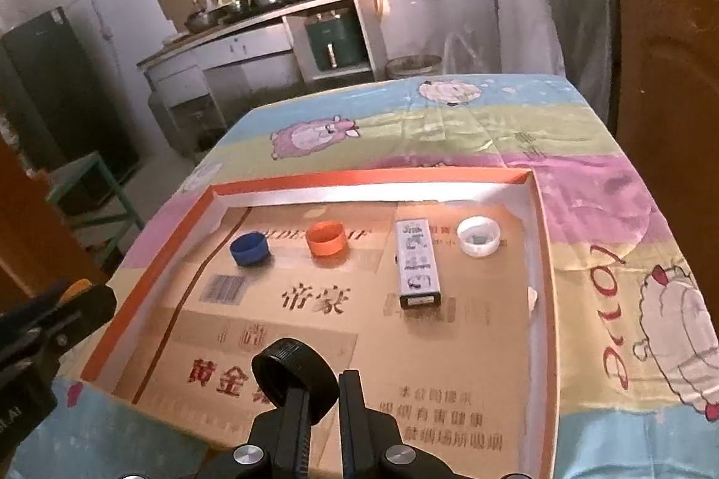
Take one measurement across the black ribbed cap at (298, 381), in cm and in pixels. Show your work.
Actual span ≈ 2.8 cm
Edges: (265, 347), (328, 411)
Span in the image = √((328 − 265)² + (411 − 347)²) = 90 px
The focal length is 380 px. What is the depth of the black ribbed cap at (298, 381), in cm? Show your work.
Distance from the camera = focal length × actual span / span in the image = 380 × 2.8 / 90 = 11.8 cm
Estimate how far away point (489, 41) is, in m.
1.511
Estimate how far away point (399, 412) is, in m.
0.190
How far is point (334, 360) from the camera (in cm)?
22.2
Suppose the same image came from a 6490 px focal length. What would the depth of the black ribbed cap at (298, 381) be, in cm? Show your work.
Distance from the camera = focal length × actual span / span in the image = 6490 × 2.8 / 90 = 201.9 cm
